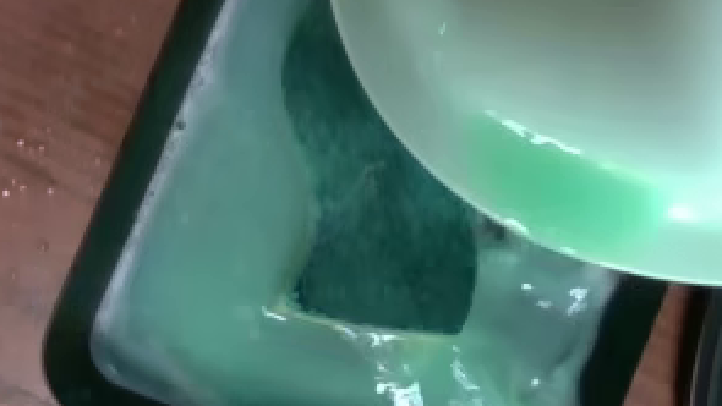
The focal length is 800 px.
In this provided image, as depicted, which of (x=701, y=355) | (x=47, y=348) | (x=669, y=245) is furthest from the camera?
(x=701, y=355)

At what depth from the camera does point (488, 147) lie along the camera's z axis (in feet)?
0.695

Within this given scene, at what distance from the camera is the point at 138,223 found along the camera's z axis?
0.287m

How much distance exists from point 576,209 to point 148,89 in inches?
5.81

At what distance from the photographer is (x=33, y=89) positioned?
0.952 feet

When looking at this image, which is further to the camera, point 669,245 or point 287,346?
point 287,346

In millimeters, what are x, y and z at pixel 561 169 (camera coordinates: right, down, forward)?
(54, -9, 211)

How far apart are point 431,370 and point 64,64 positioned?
0.171 meters

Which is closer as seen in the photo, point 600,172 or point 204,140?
point 600,172

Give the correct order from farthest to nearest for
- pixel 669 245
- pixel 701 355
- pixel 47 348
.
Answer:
pixel 701 355
pixel 47 348
pixel 669 245

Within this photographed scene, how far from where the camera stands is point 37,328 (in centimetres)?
29.0

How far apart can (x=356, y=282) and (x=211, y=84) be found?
3.45 inches

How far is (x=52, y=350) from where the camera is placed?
0.844 ft

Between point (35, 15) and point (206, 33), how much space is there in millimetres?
60

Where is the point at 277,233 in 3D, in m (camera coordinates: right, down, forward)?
(-0.030, 0.011, 0.292)

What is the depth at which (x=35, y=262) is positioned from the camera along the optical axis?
290mm

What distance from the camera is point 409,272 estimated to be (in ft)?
0.959

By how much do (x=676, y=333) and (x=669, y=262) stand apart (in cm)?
12.1

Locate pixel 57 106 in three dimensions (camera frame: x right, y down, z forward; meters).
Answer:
(-0.106, -0.034, 0.291)

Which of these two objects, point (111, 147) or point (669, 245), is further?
point (111, 147)

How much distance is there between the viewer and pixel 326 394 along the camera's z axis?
0.957ft

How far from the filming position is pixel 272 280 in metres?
0.292

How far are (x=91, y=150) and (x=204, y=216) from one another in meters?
0.046
